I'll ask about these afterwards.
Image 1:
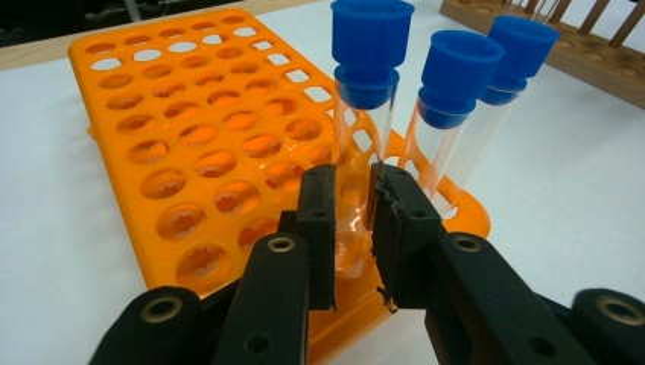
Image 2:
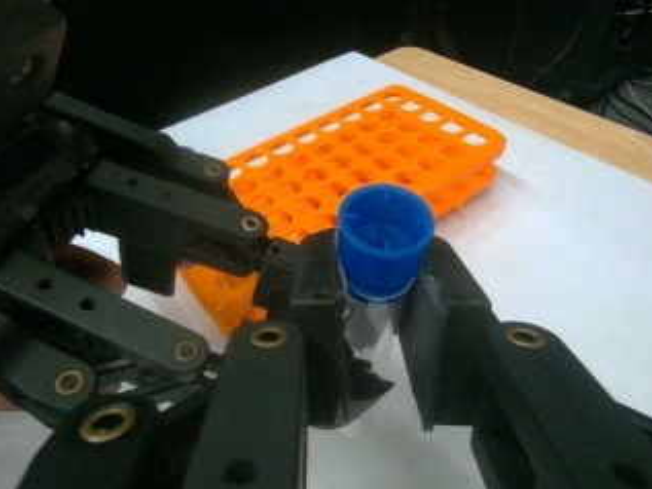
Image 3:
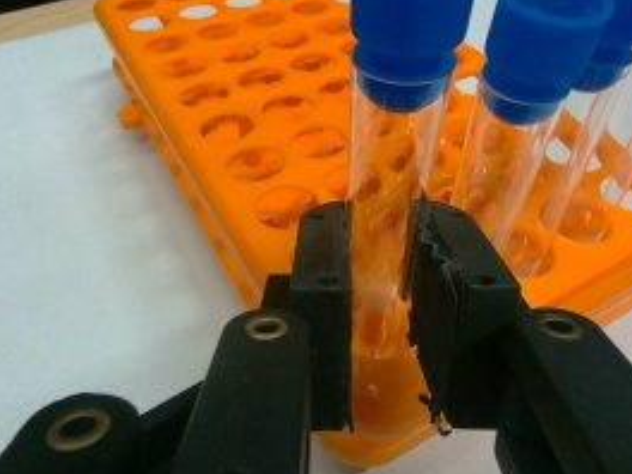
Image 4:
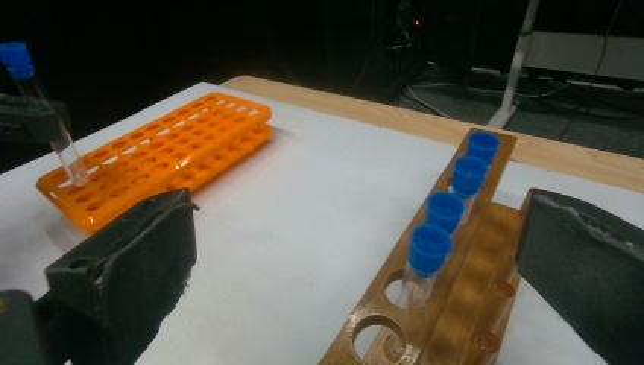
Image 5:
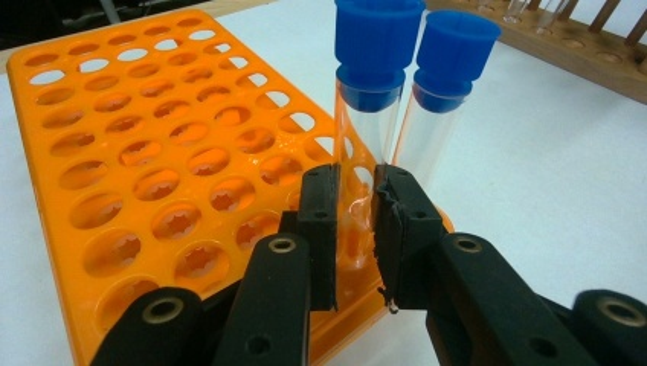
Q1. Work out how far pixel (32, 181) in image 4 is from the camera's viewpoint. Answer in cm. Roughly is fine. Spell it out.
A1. forty-three centimetres

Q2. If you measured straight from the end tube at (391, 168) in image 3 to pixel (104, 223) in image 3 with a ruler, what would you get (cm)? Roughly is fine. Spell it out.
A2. seventeen centimetres

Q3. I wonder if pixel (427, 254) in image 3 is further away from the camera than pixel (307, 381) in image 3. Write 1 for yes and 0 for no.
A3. 1

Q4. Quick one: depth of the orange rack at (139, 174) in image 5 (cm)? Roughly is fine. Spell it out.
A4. fourteen centimetres

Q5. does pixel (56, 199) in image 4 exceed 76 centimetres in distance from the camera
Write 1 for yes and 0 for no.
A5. 0

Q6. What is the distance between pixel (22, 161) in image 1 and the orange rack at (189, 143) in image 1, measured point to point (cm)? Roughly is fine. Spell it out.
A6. fourteen centimetres

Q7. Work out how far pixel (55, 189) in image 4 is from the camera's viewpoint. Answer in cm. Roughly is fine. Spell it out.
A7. thirty-three centimetres

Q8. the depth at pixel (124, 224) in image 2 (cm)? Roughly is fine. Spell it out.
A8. thirteen centimetres

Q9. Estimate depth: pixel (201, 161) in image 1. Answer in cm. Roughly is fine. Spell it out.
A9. fifteen centimetres

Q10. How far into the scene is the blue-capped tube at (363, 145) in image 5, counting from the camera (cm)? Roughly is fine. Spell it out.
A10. seven centimetres

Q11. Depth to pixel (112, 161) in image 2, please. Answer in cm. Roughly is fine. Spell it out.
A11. fourteen centimetres

